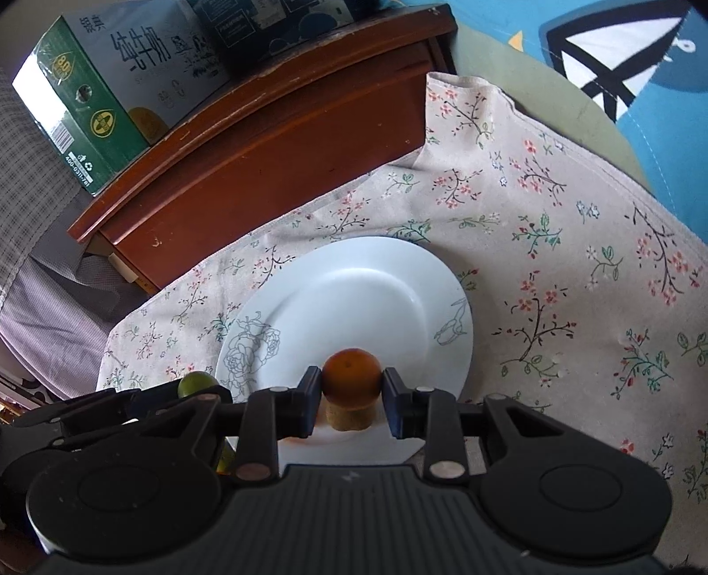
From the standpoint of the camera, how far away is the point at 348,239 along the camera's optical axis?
0.31 meters

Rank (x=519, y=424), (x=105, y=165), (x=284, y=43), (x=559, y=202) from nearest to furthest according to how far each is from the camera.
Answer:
(x=519, y=424) → (x=559, y=202) → (x=105, y=165) → (x=284, y=43)

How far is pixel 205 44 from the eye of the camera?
377 millimetres

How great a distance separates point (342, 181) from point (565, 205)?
23.3cm

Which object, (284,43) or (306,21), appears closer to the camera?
(306,21)

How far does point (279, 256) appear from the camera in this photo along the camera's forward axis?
12.74 inches

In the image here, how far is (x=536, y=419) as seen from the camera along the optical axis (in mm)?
71

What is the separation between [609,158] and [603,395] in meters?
0.13

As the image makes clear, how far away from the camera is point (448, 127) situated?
26.8 centimetres

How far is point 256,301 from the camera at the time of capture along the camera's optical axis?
29.3cm

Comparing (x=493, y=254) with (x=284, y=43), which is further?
(x=284, y=43)

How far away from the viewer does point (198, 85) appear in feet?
1.16

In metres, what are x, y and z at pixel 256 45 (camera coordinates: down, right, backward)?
(-0.399, -0.147, -0.392)

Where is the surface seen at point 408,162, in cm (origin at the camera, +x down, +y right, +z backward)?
(-14.4, 6.2, -32.6)

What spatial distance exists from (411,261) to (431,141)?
5.97 inches

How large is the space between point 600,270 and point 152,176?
395 millimetres

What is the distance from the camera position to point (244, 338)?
0.899 feet

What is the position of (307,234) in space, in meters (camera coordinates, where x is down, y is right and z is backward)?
(-0.067, -0.044, -0.339)

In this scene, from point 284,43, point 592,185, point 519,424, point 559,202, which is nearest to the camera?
point 519,424

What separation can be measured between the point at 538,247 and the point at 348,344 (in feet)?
0.53

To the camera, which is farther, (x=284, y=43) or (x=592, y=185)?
(x=284, y=43)

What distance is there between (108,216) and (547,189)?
0.43 meters

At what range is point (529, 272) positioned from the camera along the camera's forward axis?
21.1 centimetres
